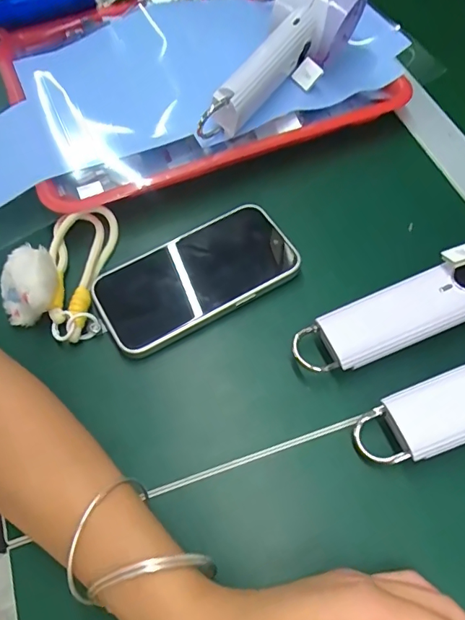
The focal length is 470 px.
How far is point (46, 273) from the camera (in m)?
0.320
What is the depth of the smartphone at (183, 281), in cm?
34.7
